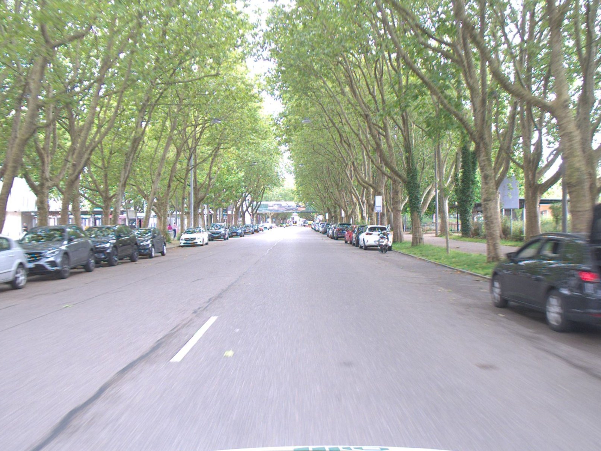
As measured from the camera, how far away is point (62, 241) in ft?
63.8

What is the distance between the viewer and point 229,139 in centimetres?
6408

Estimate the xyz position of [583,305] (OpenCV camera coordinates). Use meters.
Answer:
(3.95, 1.06, 8.42)

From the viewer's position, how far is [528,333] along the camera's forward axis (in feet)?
28.6

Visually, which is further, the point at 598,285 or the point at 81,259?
the point at 81,259

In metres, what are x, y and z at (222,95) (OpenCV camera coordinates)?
(-6.44, -10.26, 50.29)

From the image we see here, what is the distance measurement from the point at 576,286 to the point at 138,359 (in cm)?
613

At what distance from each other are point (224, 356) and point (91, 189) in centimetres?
5890

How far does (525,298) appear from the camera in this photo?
10.5m

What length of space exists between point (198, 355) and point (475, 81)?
18.6m

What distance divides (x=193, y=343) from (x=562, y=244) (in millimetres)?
5767

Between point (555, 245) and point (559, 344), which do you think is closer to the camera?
point (559, 344)

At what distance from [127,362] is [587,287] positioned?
630 centimetres

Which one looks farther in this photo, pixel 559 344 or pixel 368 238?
pixel 368 238

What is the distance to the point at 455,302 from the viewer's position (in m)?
12.2

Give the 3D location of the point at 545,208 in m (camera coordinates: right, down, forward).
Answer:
(15.12, -1.02, 37.20)

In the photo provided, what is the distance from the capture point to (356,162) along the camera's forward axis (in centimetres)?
6082

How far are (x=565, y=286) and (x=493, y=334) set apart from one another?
1.31 m

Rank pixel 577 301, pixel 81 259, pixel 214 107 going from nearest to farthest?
pixel 577 301, pixel 81 259, pixel 214 107

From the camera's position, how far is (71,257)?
19.4 metres

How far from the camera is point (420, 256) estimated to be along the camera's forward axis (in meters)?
28.5

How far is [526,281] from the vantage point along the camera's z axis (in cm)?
1044

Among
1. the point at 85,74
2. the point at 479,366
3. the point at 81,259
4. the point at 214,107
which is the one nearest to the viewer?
the point at 479,366
